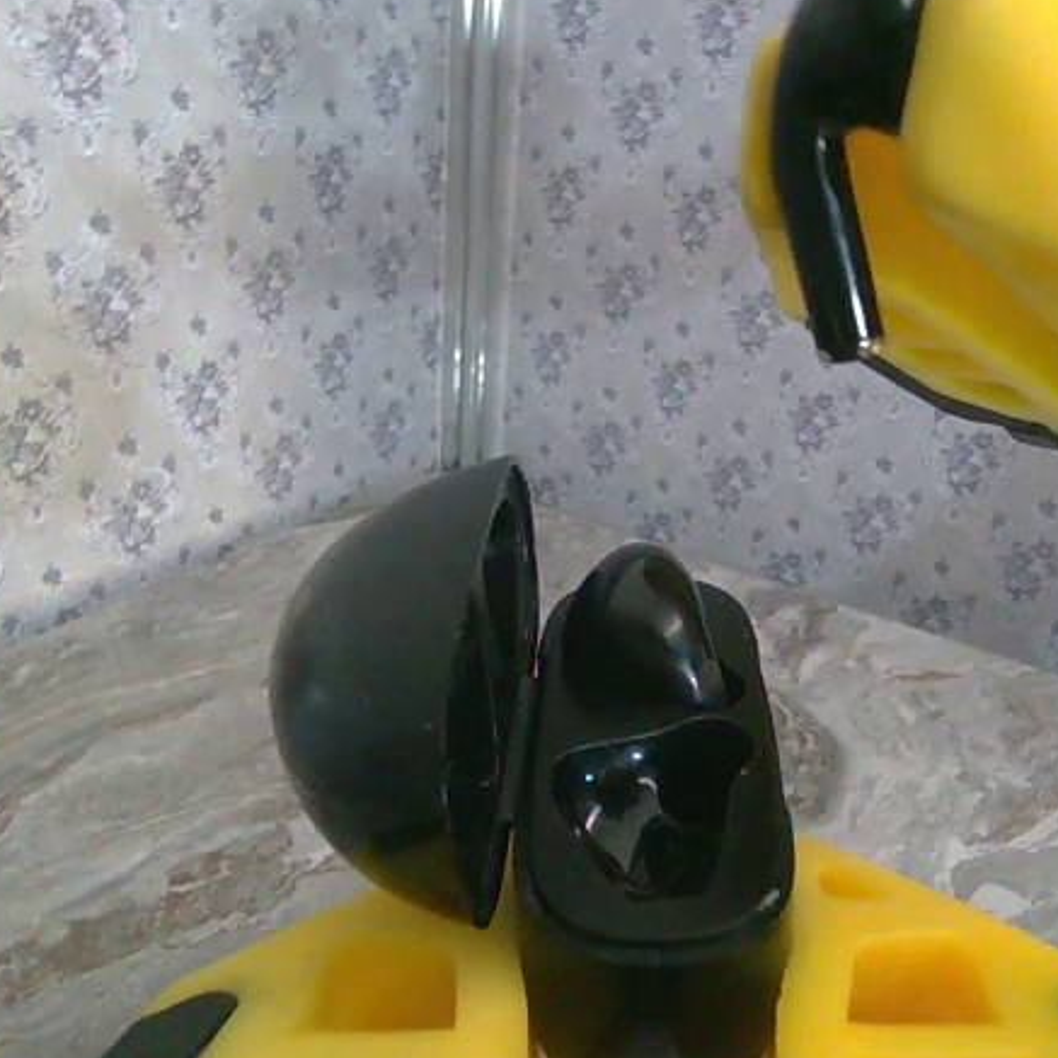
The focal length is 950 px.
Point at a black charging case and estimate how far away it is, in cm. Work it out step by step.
Pixel: (606, 742)
Endpoints: (345, 533), (782, 969)
Size in pixels = √((782 − 345)² + (969 − 533)²) = 617 px
Actual size ≈ 4.5 cm
Distance from the camera = focal length × actual size / size in pixels = 950 × 4.5 / 617 = 6.9 cm
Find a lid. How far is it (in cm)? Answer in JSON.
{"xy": [400, 664], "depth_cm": 6.2}
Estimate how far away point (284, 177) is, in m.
0.620
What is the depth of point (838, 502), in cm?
72.1
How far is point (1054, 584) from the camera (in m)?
0.663
